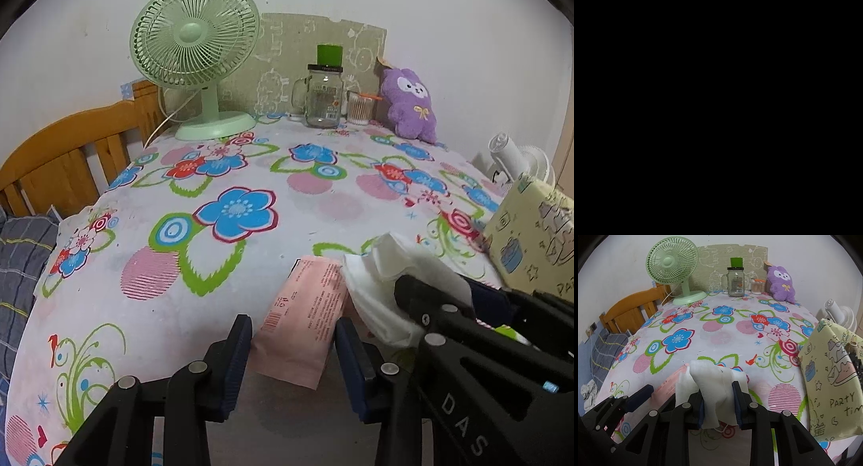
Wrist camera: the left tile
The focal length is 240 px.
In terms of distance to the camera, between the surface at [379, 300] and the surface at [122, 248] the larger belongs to the surface at [122, 248].
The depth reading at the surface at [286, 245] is 204 mm.
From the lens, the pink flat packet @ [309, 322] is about 116 mm away.
